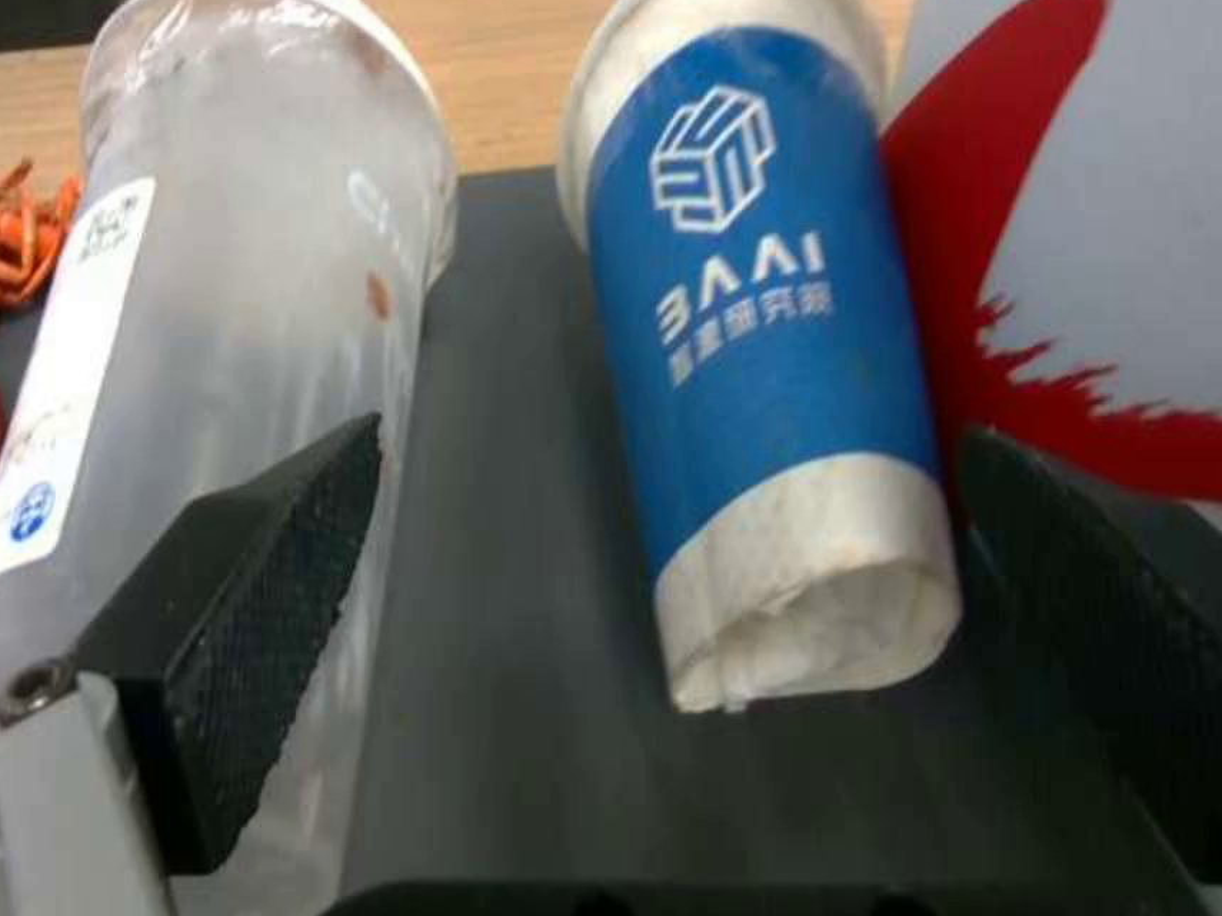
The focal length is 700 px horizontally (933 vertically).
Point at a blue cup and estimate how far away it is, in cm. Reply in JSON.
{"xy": [762, 317], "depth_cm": 12.8}
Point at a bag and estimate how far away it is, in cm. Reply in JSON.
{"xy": [1148, 176], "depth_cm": 10.8}
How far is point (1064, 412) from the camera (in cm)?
12.5
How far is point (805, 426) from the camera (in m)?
0.12
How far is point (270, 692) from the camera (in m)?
0.09
